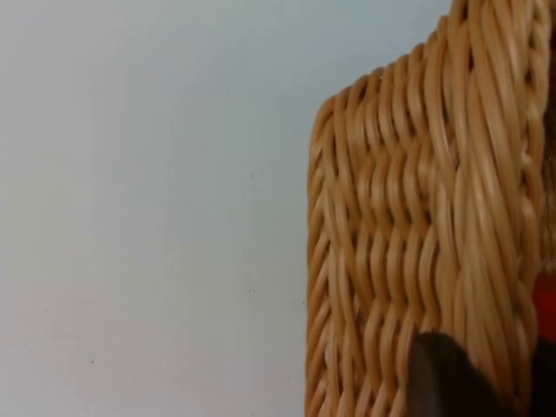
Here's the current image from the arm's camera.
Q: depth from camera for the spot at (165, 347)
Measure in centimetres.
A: It's about 25.7 centimetres away.
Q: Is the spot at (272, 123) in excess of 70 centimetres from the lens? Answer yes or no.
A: No
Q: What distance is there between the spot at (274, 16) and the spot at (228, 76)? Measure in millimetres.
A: It's about 57 millimetres.
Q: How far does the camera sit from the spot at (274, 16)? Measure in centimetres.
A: About 33.0 centimetres.
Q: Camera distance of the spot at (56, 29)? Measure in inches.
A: 10.1 inches or so.
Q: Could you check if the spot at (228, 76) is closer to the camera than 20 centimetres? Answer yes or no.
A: No
